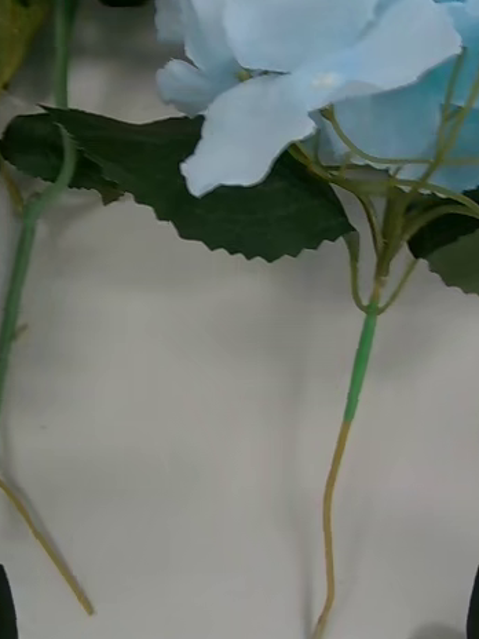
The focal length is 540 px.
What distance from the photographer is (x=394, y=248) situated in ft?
0.55

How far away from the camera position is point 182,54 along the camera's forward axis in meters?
0.20

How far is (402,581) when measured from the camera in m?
0.26

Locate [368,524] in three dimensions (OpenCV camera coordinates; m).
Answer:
(0.059, 0.094, 0.250)

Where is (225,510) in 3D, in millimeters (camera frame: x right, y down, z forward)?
(-7, 90, 255)

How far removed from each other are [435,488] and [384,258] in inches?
4.94

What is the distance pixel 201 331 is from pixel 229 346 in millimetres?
13

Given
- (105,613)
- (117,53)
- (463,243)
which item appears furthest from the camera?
(105,613)

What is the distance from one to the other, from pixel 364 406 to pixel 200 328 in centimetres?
7.8

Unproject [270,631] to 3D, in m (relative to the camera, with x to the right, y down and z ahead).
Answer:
(0.016, 0.158, 0.275)

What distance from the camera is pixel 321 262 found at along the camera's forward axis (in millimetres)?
217

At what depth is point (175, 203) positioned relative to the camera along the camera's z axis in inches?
5.42

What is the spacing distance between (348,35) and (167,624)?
0.28 meters

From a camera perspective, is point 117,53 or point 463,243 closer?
point 463,243

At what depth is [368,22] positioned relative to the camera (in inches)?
4.35

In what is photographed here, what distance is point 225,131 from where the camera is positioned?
12.4 centimetres

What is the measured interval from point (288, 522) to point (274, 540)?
0.040ft

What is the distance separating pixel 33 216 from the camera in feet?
0.69

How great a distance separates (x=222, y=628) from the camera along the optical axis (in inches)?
10.91

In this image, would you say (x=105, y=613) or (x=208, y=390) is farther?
(x=105, y=613)

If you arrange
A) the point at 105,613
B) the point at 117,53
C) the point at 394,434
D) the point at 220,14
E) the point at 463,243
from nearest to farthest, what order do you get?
1. the point at 220,14
2. the point at 463,243
3. the point at 117,53
4. the point at 394,434
5. the point at 105,613

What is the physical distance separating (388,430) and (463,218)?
107mm
